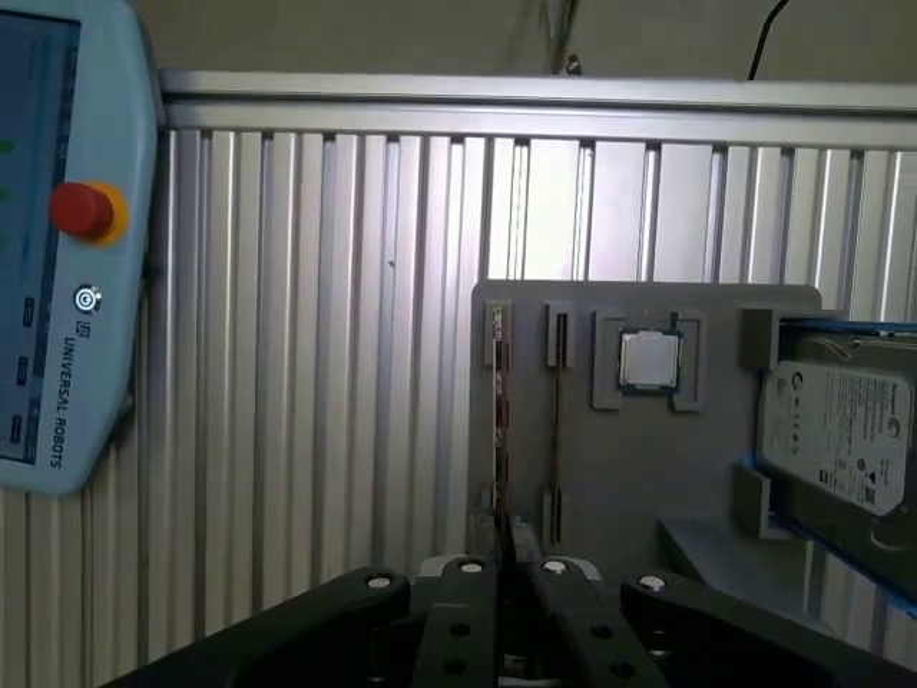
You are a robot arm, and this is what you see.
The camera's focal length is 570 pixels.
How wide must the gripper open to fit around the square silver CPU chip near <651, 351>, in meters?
About 0.035 meters, judging by the image.
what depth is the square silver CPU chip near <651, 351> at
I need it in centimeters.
Its depth is about 32.6 centimeters.
